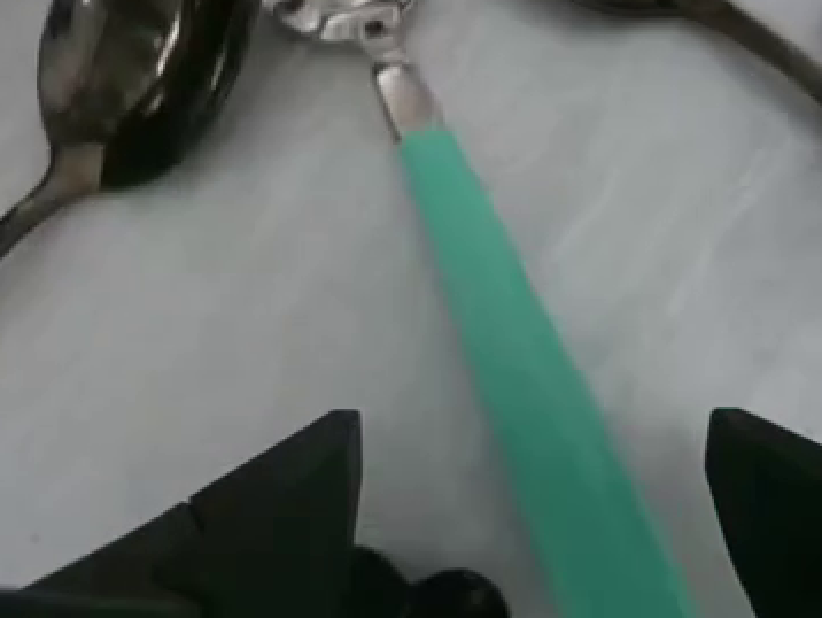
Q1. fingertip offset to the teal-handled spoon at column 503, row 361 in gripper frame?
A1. left 0.3 cm, then up 0.3 cm, then forward 1.9 cm

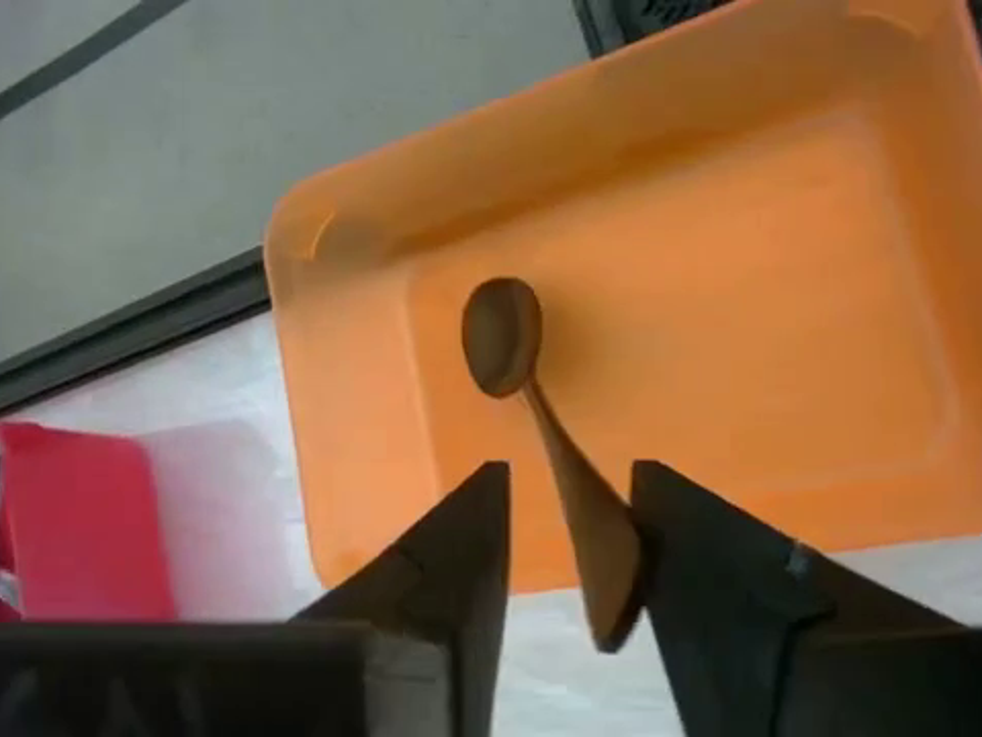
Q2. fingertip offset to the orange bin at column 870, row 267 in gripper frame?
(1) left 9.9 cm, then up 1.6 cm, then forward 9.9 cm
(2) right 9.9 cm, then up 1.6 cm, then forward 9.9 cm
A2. 2

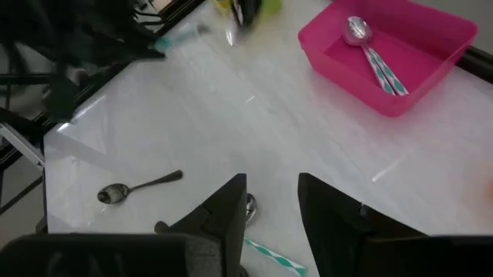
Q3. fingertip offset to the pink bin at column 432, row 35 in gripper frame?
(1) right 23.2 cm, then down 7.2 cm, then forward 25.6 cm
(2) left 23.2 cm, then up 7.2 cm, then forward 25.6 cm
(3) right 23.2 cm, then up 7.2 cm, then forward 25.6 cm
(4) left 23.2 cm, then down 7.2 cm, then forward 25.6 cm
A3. 3

